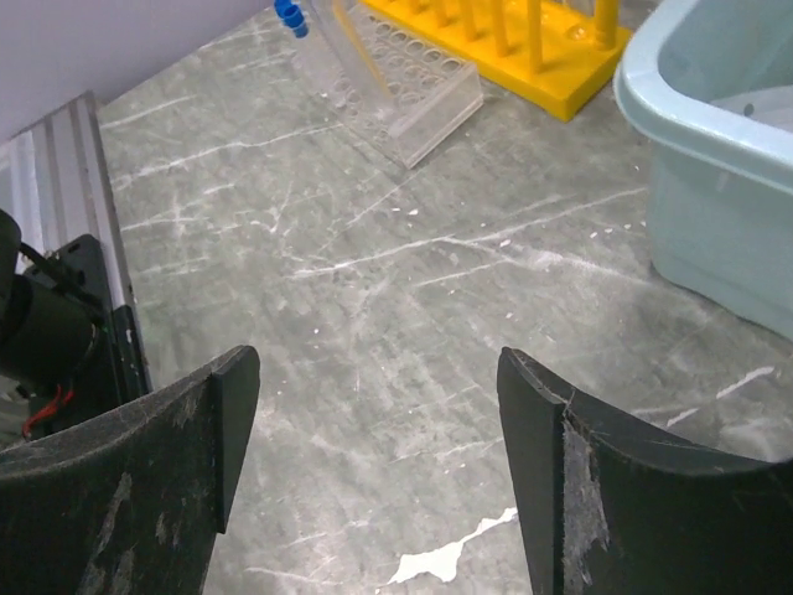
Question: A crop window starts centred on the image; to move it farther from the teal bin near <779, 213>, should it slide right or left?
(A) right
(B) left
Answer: B

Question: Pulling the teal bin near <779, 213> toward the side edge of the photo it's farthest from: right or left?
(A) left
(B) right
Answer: A

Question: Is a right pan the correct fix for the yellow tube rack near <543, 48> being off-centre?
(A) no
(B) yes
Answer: B

